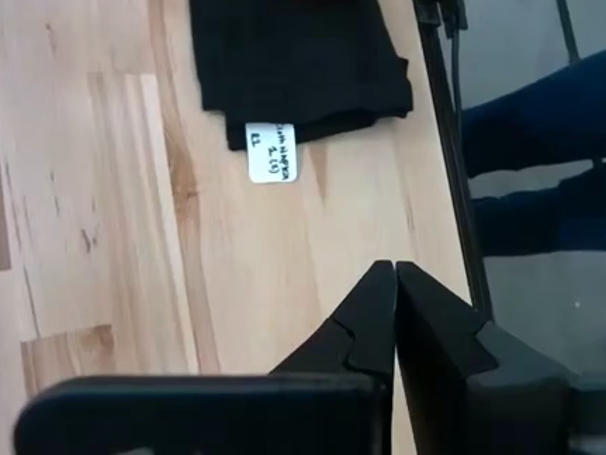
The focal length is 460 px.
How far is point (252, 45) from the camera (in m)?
0.323
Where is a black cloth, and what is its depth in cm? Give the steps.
Pixel: (298, 65)
Edge pixels: (194, 51), (384, 27)
Size in pixels = sqrt((384 - 194)**2 + (51 - 27)**2) = 192 px
Actual size ~ 14.5 cm
Depth = focal length * actual size / size in pixels = 460 * 14.5 / 192 = 34.7 cm
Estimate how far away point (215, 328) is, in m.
0.291
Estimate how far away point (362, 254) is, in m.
0.350
